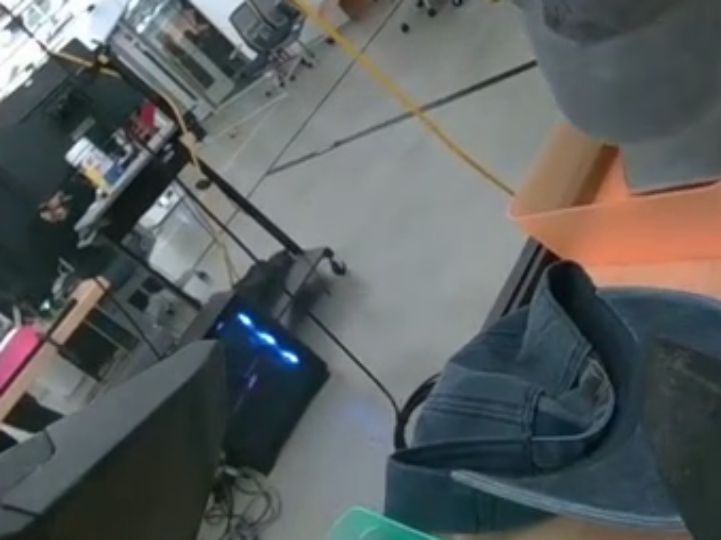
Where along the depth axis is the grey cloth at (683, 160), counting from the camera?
Roughly 44.7 centimetres

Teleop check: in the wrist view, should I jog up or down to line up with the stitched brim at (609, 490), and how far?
17.9 centimetres down

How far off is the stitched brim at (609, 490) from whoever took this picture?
Roughly 34.3 centimetres

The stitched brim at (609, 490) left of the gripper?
No

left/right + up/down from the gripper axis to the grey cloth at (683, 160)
20.2 centimetres right, 4.8 centimetres down

